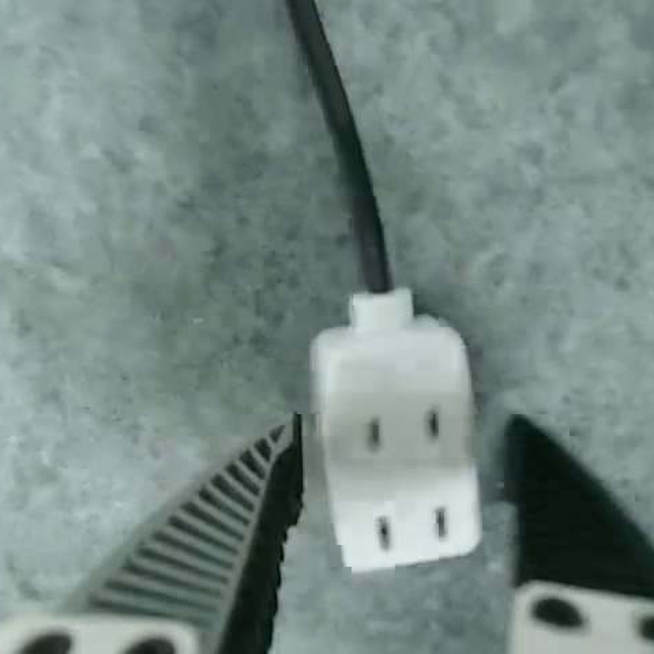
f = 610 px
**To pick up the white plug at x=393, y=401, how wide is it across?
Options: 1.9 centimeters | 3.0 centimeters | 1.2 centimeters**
3.0 centimeters

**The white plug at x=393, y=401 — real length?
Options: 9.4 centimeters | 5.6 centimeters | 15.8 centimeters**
5.6 centimeters

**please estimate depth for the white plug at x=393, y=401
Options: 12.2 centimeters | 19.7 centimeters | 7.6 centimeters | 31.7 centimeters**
12.2 centimeters

